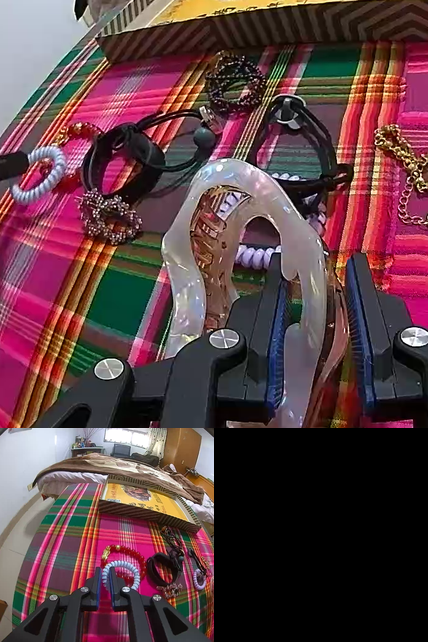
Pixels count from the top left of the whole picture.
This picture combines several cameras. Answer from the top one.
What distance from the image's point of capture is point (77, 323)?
0.20 metres

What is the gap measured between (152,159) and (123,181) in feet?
0.12

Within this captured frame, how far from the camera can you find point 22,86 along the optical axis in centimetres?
133.3

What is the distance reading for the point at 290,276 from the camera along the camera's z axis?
0.355 feet

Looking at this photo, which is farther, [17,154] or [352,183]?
[17,154]

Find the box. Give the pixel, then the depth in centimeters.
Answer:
(293, 27), 24.8 centimeters

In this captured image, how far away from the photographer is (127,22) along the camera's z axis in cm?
38.2

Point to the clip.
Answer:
(305, 259)

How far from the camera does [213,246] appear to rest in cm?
13.0

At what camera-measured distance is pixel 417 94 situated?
18.7 centimetres

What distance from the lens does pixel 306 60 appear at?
9.64 inches

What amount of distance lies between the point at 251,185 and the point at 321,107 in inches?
4.71

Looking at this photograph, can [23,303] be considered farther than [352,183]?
Yes

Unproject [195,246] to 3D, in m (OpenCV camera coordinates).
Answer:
(-0.006, 0.011, 0.128)

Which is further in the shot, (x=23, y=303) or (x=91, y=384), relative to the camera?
(x=23, y=303)

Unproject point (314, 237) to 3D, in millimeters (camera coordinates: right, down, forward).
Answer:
(29, 7, 108)

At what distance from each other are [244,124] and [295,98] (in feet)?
0.12

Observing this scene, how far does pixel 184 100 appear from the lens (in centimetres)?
27.4
